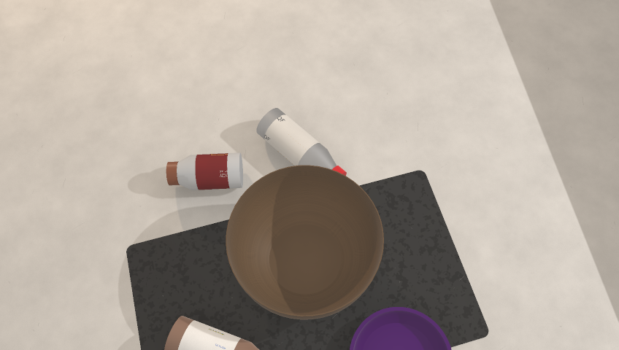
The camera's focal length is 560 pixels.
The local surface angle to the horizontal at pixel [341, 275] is 39°.
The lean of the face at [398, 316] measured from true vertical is 35°.
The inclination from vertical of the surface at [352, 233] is 41°.
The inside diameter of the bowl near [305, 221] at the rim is 16.8 cm.
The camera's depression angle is 66°.
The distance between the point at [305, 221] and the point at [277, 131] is 12.0 cm.
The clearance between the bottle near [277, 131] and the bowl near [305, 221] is 1.8 cm.
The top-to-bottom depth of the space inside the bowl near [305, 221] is 8.6 cm.
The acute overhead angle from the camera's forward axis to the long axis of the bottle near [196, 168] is 87°.
